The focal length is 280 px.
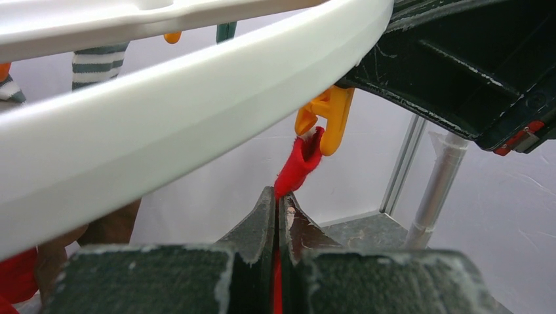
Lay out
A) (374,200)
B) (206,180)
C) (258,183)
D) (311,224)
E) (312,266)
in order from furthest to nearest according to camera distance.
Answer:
(374,200), (258,183), (206,180), (311,224), (312,266)

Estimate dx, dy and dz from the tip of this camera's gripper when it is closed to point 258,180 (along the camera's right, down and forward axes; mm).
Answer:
(-49, 27, 437)

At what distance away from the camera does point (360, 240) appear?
682 mm

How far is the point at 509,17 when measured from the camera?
0.340ft

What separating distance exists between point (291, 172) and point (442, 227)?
70.8 centimetres

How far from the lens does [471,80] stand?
0.115 meters

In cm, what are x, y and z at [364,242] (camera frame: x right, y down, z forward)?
(19.6, 20.3, 67.7)

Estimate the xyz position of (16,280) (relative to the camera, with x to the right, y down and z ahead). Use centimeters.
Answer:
(-29.0, 13.3, 30.6)

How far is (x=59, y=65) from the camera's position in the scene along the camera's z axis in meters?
0.364

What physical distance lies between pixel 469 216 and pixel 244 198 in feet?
1.679

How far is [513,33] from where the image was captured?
10.6 centimetres

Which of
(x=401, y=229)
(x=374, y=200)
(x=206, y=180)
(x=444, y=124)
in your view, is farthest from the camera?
(x=374, y=200)

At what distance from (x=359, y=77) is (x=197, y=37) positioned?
0.383 meters

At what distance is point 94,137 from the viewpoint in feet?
0.142

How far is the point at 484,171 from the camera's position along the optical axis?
61.0 cm

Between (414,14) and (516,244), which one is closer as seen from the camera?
(414,14)

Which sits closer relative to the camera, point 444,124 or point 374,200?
point 444,124

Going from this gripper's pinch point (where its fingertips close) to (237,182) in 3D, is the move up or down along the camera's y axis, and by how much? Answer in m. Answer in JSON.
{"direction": "down", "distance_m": 0.030}

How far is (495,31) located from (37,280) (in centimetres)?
46.2

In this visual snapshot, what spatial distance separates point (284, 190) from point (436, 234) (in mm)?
718

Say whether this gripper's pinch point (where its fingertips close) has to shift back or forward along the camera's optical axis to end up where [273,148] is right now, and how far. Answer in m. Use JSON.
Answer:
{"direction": "forward", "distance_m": 0.422}

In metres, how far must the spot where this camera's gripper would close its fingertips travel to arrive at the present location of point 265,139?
0.410

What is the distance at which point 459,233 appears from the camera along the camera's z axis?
66.1cm

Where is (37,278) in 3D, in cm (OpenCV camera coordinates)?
(-28.0, 13.8, 32.1)

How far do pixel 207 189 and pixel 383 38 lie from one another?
484mm

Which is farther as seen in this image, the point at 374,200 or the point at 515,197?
the point at 374,200

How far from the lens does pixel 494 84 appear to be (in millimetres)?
114
